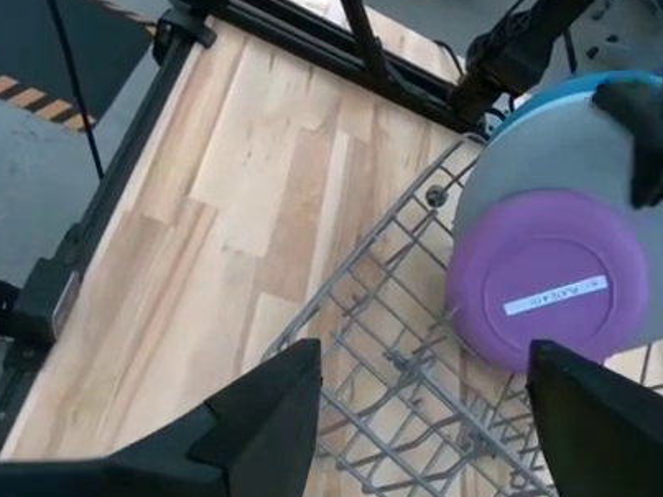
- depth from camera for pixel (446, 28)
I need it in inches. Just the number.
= 94.0
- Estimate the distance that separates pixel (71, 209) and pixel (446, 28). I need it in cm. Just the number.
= 182.5
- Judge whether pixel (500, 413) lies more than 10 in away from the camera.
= Yep
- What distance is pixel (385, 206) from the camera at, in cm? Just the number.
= 61.0
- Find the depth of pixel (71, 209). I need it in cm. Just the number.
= 126.2
